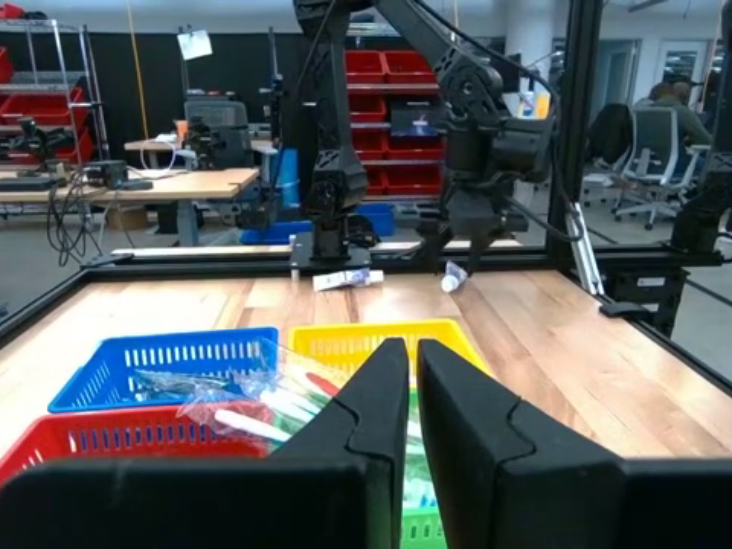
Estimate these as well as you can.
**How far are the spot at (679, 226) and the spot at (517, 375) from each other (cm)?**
Looks like 52.2 cm.

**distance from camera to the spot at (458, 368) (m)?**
Roughly 0.088 m.

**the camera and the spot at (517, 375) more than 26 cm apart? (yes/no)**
yes

